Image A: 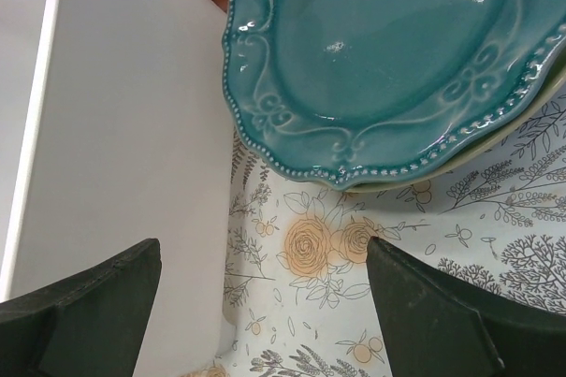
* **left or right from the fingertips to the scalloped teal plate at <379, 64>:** right
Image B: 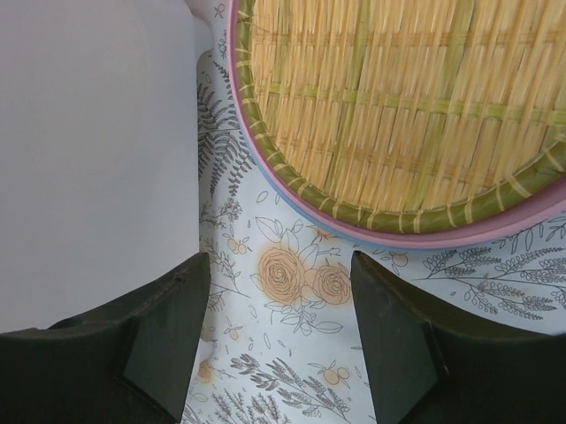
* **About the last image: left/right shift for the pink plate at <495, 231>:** right 8.7 cm
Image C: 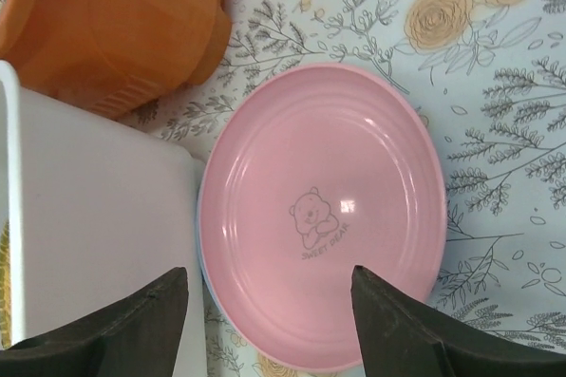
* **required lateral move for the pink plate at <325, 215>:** right
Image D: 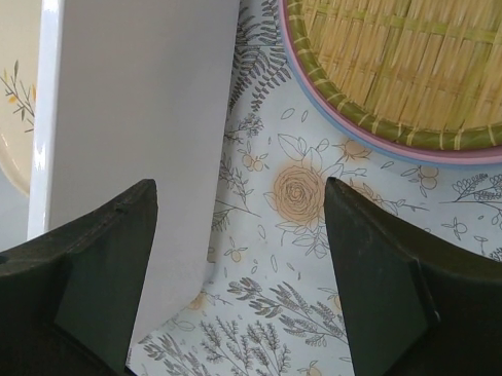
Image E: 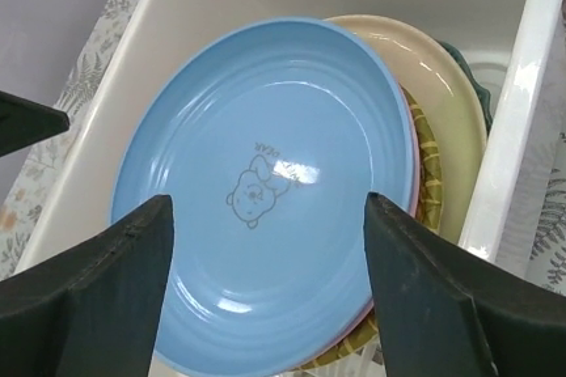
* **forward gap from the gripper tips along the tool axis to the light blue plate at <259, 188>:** 8.7 cm
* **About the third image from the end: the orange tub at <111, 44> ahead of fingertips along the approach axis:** 19.2 cm
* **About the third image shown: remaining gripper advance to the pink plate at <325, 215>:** 9.1 cm
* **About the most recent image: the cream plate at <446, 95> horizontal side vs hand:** right
